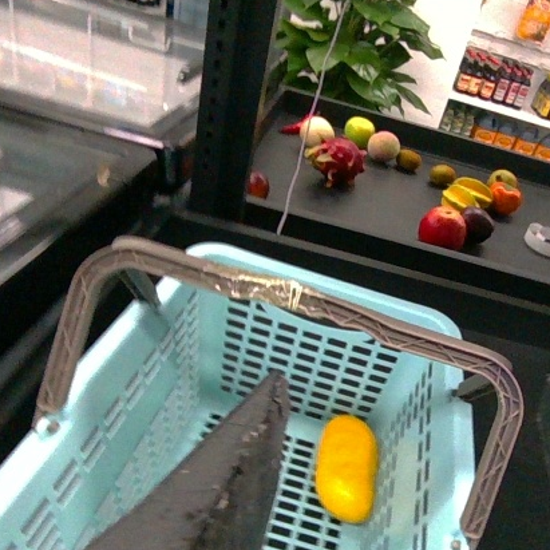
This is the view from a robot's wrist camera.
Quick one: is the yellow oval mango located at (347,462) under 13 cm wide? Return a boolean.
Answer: true
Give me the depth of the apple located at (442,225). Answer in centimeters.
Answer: 106.5 cm
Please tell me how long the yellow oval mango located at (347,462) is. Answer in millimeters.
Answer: 110 mm
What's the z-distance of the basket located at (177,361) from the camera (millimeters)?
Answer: 511 mm
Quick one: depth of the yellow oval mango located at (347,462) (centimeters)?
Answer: 54.4 cm
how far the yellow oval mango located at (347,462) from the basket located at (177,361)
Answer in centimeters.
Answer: 19.7 cm
